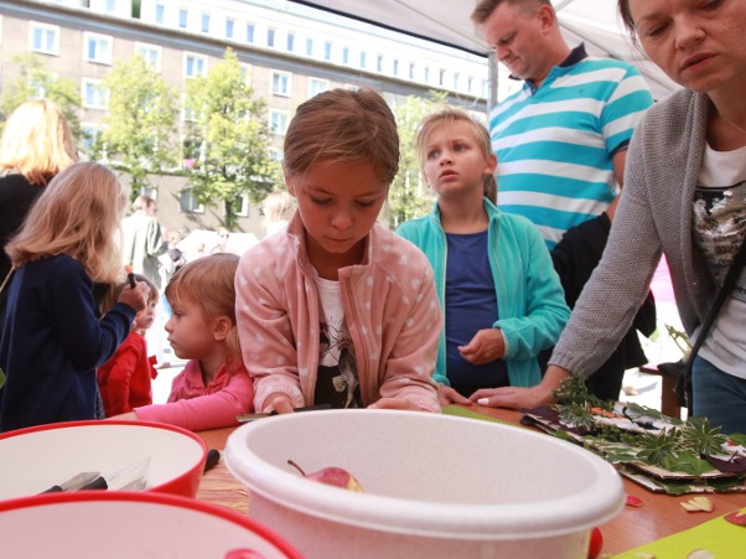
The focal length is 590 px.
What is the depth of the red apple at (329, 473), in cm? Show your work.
Opposite edges: (287, 464), (359, 483)
Physical size ≈ 5.0 cm
Apparent size = √((359 − 287)² + (483 − 464)²) = 74 px
Depth = focal length × physical size / apparent size = 590 × 5.0 / 74 = 39.9 cm
